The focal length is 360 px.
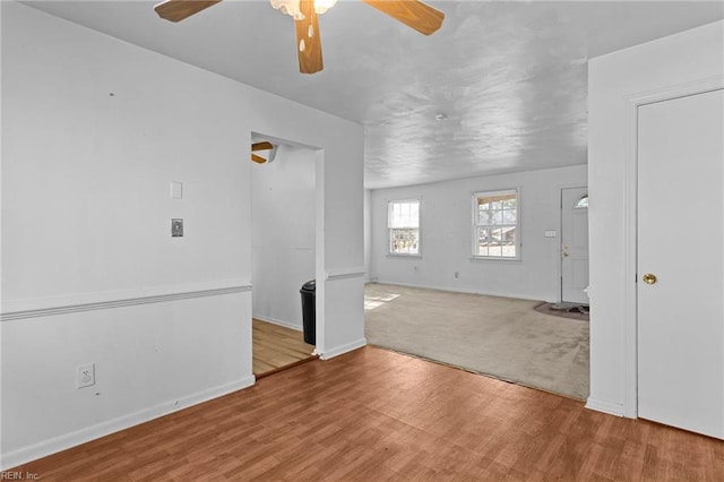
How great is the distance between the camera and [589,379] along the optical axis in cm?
287

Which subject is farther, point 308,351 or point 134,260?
point 308,351

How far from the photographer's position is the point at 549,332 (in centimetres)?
458

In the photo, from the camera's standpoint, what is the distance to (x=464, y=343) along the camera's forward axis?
13.5 ft

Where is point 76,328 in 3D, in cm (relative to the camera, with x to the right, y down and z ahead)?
(-172, 53, 218)

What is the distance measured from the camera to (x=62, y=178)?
84.0 inches

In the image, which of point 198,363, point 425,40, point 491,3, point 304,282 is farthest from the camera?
point 304,282

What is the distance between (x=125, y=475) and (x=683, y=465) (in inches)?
118

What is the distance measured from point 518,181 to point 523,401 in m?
5.08

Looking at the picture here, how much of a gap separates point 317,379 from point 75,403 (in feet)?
5.48

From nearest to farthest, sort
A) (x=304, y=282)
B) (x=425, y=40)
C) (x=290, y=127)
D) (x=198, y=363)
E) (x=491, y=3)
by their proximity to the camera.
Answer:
(x=491, y=3)
(x=425, y=40)
(x=198, y=363)
(x=290, y=127)
(x=304, y=282)

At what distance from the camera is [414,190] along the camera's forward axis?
27.8 feet

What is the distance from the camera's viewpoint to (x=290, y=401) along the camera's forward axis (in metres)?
2.76

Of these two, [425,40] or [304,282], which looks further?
[304,282]

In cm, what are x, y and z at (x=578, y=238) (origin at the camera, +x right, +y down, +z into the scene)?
(373, -5, 626)

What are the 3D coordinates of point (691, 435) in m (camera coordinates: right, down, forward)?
(2.05, 1.20, 2.26)

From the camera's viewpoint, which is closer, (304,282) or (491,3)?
(491,3)

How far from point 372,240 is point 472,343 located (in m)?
5.53

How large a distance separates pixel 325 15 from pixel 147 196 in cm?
164

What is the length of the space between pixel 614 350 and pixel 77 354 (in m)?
3.50

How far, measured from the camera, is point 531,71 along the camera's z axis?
275 centimetres

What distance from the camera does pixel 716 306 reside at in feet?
7.27

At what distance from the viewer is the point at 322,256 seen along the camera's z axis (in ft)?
12.1
